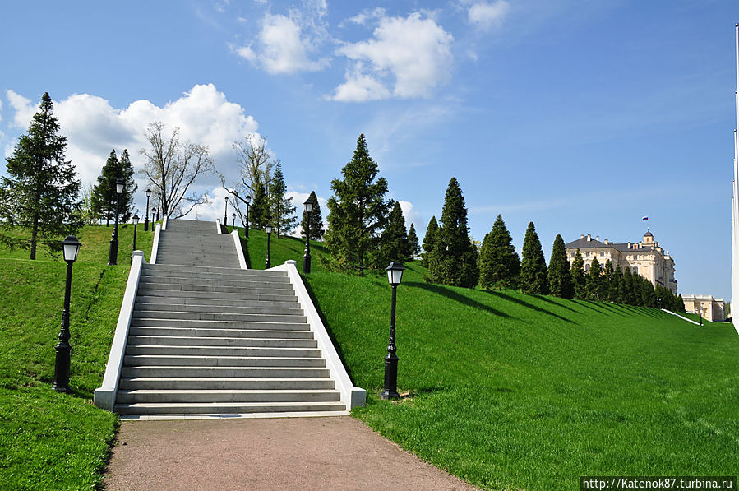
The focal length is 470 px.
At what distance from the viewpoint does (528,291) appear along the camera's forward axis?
49.1 meters

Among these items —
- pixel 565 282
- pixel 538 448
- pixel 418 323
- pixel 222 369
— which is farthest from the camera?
pixel 565 282

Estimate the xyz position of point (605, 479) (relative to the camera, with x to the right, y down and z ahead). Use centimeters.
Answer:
(296, 294, 594)

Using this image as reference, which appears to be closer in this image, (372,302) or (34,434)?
(34,434)

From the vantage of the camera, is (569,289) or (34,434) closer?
(34,434)

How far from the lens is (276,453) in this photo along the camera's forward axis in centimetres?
734

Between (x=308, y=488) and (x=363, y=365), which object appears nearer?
(x=308, y=488)

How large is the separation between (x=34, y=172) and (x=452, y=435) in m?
28.5

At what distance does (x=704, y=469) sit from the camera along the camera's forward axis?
6227 mm

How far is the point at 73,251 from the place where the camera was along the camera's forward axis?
1031cm

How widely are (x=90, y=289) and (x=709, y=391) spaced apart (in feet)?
58.7

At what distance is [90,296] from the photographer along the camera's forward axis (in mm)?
14016

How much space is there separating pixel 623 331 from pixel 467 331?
73.0ft

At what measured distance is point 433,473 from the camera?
6574 mm

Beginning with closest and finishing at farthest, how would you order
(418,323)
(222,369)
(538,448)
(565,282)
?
(538,448), (222,369), (418,323), (565,282)

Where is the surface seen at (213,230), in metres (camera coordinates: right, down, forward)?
(-13.18, -1.25, 39.97)

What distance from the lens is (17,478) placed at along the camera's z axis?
17.9 ft

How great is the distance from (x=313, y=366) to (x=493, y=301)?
571 inches

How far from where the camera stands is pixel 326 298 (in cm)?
1697

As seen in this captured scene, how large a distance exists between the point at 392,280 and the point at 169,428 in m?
5.76

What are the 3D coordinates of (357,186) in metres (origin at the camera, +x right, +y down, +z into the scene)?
(-0.58, -3.00, 24.03)

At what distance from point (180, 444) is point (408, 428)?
386 cm

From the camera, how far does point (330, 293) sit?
17516 millimetres
